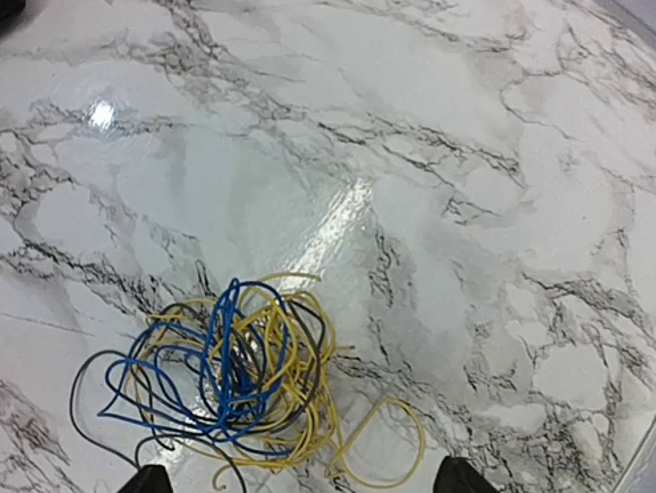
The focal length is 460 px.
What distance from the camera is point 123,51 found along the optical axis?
10.97 inches

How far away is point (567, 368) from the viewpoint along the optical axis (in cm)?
24.5

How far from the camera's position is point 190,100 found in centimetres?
27.1

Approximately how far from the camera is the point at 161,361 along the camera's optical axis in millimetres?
246

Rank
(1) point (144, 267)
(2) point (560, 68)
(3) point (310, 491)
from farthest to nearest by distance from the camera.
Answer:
(2) point (560, 68)
(1) point (144, 267)
(3) point (310, 491)

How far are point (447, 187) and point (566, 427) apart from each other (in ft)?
0.54

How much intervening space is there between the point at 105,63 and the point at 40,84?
5.6 cm

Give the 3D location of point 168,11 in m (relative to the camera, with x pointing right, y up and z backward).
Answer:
(-0.111, 0.168, -0.284)

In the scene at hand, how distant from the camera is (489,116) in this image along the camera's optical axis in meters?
0.27

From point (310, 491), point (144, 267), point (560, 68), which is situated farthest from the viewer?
point (560, 68)

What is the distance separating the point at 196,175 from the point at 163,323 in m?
0.09

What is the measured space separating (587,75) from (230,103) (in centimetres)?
24.7

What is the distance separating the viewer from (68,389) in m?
0.24

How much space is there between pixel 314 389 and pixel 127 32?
0.886ft

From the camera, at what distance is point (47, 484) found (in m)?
0.23

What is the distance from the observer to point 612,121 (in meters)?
0.27

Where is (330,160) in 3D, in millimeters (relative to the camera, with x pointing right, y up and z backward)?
(2, 50, -264)

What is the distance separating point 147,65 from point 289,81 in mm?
99

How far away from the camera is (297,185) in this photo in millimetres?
262

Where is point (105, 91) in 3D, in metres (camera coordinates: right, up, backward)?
(-0.149, 0.106, -0.274)

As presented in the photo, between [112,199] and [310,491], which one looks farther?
[112,199]

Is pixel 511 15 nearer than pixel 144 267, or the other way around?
pixel 144 267

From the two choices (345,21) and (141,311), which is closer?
(141,311)
